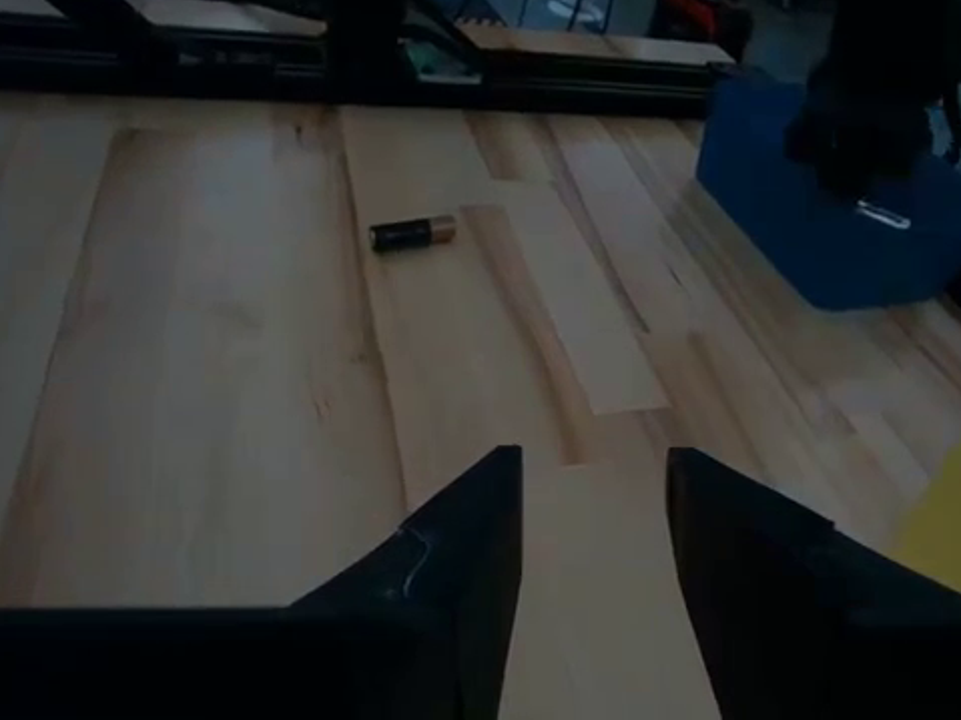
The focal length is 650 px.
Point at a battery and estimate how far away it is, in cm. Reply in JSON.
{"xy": [408, 235], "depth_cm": 36.2}
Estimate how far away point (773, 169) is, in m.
0.41
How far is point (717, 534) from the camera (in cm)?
8.3
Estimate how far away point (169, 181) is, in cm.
37.1
